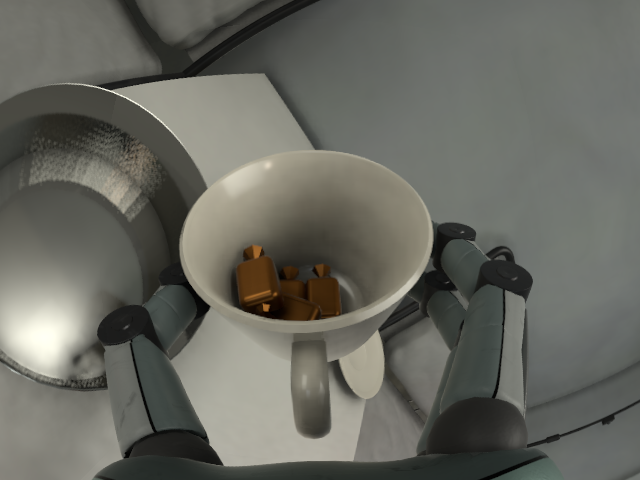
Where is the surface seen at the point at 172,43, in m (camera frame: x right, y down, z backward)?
(-0.230, -0.306, -0.320)

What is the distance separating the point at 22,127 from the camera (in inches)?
3.87

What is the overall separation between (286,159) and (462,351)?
11.5 cm

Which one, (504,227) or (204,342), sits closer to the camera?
(204,342)

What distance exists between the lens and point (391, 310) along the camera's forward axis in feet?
0.282

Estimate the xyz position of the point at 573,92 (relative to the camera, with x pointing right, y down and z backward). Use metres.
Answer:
(0.554, -0.322, -0.373)

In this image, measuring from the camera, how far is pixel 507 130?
0.476m

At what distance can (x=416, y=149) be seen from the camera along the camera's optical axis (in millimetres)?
559

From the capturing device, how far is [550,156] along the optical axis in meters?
0.467

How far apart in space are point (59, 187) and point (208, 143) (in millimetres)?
198

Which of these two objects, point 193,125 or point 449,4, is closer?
point 193,125

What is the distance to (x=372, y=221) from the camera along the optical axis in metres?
0.140

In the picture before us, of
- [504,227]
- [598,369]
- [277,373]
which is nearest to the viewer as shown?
[277,373]

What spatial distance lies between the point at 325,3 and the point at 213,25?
25.3cm

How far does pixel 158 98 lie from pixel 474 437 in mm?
371

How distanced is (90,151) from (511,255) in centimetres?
76.1

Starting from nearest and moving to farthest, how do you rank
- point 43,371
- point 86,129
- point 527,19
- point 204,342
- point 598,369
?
1. point 43,371
2. point 86,129
3. point 204,342
4. point 527,19
5. point 598,369

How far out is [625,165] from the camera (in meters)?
0.389

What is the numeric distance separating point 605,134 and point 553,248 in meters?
0.335

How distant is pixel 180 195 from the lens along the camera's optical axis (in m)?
0.205

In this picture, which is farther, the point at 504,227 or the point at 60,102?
the point at 504,227

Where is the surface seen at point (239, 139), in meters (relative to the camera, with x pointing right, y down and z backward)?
(-0.116, -0.144, -0.375)

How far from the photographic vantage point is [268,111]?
48.0cm
